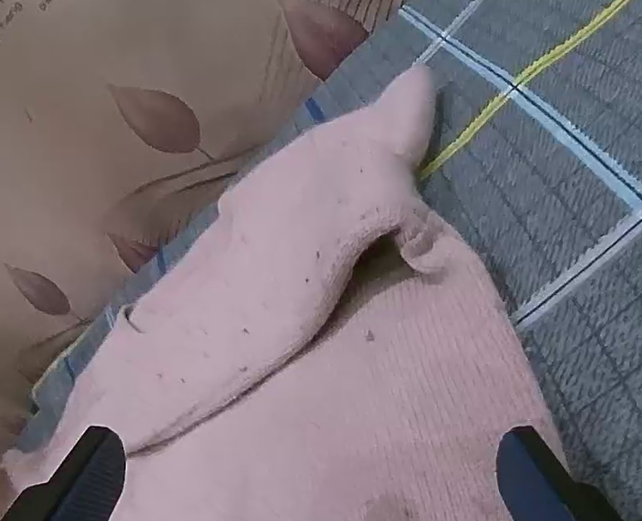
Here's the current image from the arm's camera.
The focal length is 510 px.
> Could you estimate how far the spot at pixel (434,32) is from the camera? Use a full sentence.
The spot at pixel (434,32) lies at roughly 308 millimeters from the camera.
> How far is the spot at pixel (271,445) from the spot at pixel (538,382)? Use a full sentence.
In the real scene, the spot at pixel (271,445) and the spot at pixel (538,382) are separated by 102 millimeters, point to point.
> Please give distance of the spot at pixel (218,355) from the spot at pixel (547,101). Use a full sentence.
The direct distance between the spot at pixel (218,355) and the spot at pixel (547,101) works out to 202 millimeters.
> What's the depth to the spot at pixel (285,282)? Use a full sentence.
By my estimate, the spot at pixel (285,282) is 245 millimeters from the camera.
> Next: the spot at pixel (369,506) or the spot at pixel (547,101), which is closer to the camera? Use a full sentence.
Between the spot at pixel (369,506) and the spot at pixel (547,101), the one that comes first in depth is the spot at pixel (369,506).
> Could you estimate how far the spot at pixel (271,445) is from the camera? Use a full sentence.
From the lens, the spot at pixel (271,445) is about 182 millimeters away.
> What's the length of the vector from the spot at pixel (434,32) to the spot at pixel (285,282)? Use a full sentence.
From the spot at pixel (434,32) to the spot at pixel (285,282) it is 196 millimeters.
